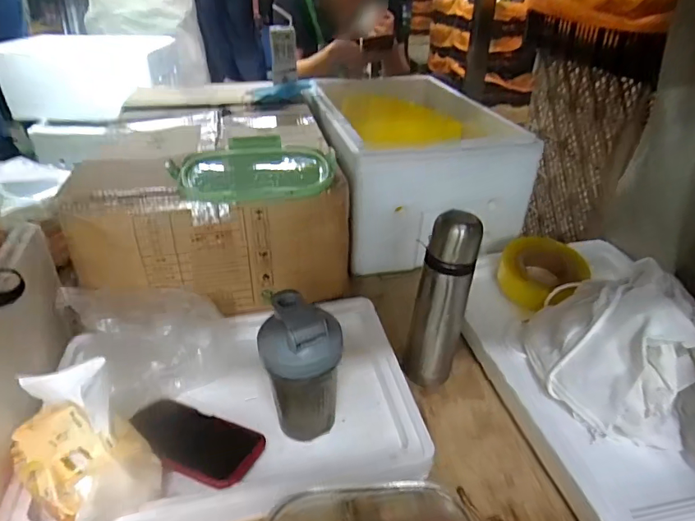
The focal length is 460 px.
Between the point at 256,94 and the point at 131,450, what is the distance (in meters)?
0.779

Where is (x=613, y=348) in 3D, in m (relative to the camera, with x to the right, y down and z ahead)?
(0.321, 0.106, 0.558)

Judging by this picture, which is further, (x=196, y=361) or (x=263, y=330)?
(x=196, y=361)

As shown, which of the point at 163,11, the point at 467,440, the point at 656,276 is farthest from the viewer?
the point at 163,11

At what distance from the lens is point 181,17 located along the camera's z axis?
221.2 centimetres

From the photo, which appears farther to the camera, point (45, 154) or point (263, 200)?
point (45, 154)

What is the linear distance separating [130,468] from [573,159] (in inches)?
44.62

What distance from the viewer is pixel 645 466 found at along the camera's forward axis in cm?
50.9

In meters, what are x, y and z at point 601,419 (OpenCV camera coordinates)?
(0.302, 0.189, 0.549)

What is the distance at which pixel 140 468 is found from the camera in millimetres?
456

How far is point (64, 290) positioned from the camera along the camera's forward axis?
0.595 m

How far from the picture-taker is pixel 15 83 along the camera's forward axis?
1612mm

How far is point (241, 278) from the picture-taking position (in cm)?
67.4

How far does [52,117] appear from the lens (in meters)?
1.707

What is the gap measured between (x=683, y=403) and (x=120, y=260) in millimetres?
704

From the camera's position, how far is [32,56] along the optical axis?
1581 millimetres

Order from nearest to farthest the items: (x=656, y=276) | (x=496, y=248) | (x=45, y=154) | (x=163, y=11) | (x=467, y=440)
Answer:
(x=467, y=440), (x=656, y=276), (x=496, y=248), (x=45, y=154), (x=163, y=11)

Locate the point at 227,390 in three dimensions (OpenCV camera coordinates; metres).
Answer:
(-0.154, 0.166, 0.589)

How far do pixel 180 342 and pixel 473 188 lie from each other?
0.584 metres

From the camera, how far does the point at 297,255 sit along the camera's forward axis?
0.677 metres

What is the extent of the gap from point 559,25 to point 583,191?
417mm

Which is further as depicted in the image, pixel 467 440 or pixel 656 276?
pixel 656 276

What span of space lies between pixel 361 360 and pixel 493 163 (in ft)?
1.529
